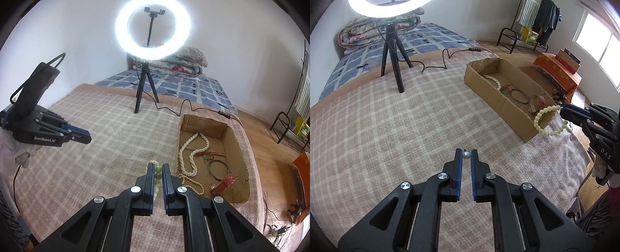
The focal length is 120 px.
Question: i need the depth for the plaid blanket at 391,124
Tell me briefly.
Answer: Around 22.9 centimeters.

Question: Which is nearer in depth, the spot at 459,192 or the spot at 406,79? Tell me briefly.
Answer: the spot at 459,192

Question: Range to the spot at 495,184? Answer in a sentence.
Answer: It's 7.0 centimeters away.

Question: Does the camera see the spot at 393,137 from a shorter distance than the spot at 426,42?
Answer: Yes

